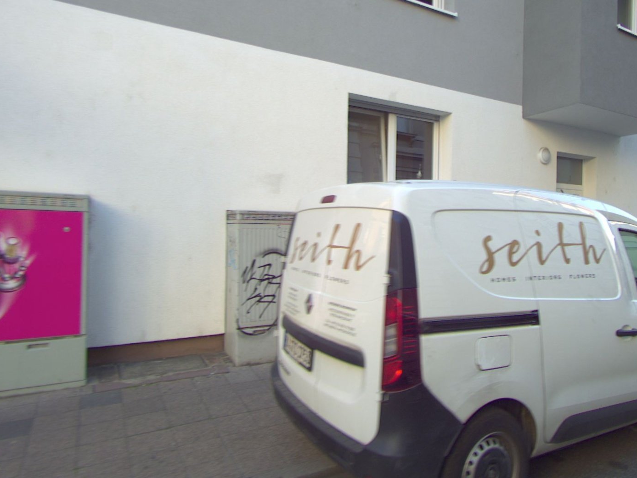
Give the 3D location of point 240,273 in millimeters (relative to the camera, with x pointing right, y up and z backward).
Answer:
(-794, -343, -4846)

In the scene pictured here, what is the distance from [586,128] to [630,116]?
0.83m

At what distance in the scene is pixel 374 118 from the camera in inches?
255

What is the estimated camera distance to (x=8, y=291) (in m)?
4.03

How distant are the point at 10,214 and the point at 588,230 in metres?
4.47

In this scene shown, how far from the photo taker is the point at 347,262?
2.36 meters

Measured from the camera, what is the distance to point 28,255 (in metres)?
4.09

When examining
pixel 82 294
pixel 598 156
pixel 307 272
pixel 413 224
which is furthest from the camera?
pixel 598 156

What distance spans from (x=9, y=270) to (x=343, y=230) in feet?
10.1

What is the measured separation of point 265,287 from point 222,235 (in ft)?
2.58

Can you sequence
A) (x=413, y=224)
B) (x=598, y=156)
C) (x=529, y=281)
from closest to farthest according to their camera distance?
(x=413, y=224) < (x=529, y=281) < (x=598, y=156)

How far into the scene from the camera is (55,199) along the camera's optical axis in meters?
4.16

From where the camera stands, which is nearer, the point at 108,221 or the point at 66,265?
the point at 66,265

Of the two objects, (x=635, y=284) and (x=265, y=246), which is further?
(x=265, y=246)

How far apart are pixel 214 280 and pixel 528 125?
5.65 meters

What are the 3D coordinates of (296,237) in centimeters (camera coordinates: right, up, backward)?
(-14, 1, -302)

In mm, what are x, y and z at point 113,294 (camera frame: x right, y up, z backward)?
(-2016, -525, -4757)

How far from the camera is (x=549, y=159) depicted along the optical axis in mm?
7546

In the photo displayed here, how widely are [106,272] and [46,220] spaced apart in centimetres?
82

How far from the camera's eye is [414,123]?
29.6ft

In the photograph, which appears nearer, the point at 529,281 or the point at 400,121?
the point at 529,281

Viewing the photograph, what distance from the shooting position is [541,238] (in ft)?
8.31

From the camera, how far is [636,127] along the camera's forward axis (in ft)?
26.1
